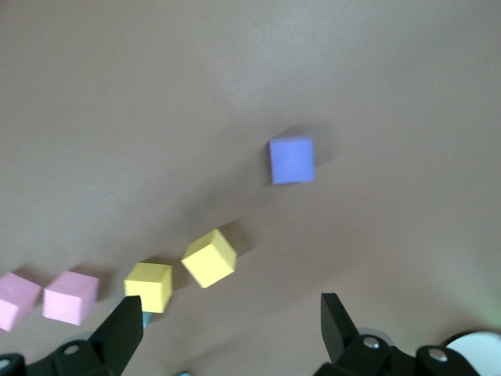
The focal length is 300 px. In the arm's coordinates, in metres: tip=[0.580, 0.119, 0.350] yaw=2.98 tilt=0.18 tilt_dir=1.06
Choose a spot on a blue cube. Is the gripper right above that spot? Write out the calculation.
Blue cube: pixel (293, 164)
Where the gripper would land: (256, 164)
Gap right in the picture ≈ 0.054 m
Gap up in the picture ≈ 0.014 m
Picture right, in the arm's axes = (cos(yaw), sin(yaw)) = (cos(2.98), sin(2.98)) = (-0.987, 0.161)
Picture up, in the arm's axes = (-sin(yaw), cos(yaw)) = (-0.161, -0.987)
Move = gap right · picture right + gap up · picture up = 0.054 · (-0.987, 0.161) + 0.014 · (-0.161, -0.987) = (-0.056, -0.005) m
Target = tip + move = (0.580, 0.119) + (-0.056, -0.005) = (0.524, 0.114) m
Length of the move = √((-0.056)² + (-0.005)²) = 0.056 m
Lined up (within 0.02 m)? 0.056 ≥ 0.02, so no
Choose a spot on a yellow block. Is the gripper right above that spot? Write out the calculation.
Yellow block: pixel (209, 258)
Where the gripper would land: (256, 164)
Gap right in the picture ≈ -0.075 m
Gap up in the picture ≈ -0.141 m
Picture right, in the arm's axes = (cos(yaw), sin(yaw)) = (cos(2.98), sin(2.98)) = (-0.987, 0.161)
Picture up, in the arm's axes = (-sin(yaw), cos(yaw)) = (-0.161, -0.987)
Move = gap right · picture right + gap up · picture up = -0.075 · (-0.987, 0.161) + (-0.141) · (-0.161, -0.987) = (0.097, 0.127) m
Target = tip + move = (0.580, 0.119) + (0.097, 0.127) = (0.677, 0.246) m
Length of the move = √(0.097² + 0.127²) = 0.160 m
Lined up (within 0.02 m)? 0.160 ≥ 0.02, so no
